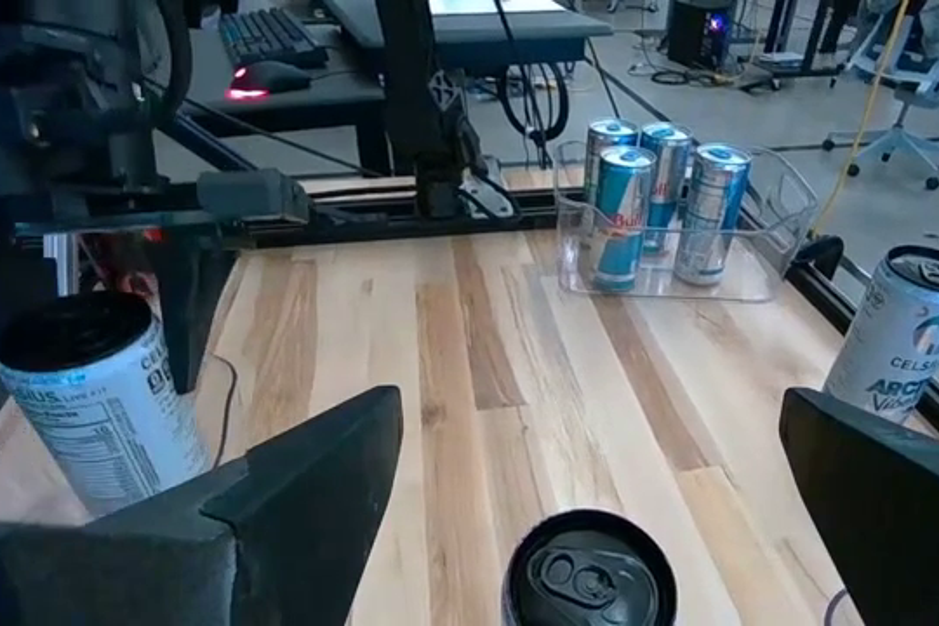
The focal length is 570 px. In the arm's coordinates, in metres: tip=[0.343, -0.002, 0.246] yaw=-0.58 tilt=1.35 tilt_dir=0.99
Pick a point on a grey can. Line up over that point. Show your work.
Grey can: at (592, 574)
Spot straight below the gripper: below the picture
Error right in the picture ≈ 0.008 m
Error up in the picture ≈ 0.026 m
Picture right, in the arm's axes = (cos(yaw), sin(yaw)) = (cos(-0.58), sin(-0.58)) = (0.836, -0.548)
Picture up, in the arm's axes = (-sin(yaw), cos(yaw)) = (0.548, 0.836)
Move = error right * picture right + error up * picture up = 0.008 * (0.836, -0.548) + 0.026 * (0.548, 0.836) = (0.021, 0.017) m
New position = tip + move = (0.343, -0.002) + (0.021, 0.017) = (0.364, 0.015) m
Distance to move = sqrt(0.021^2 + 0.017^2) = 0.027 m
Lined up already (within 0.02 m)? 0.027 >= 0.02, so no
